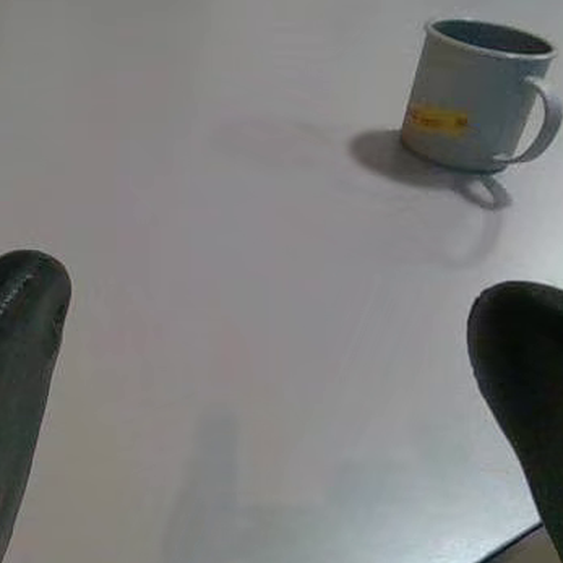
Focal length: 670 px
Q1. Planning a pinch grasp on the mug: how wide is it?
A1. 3.7 in

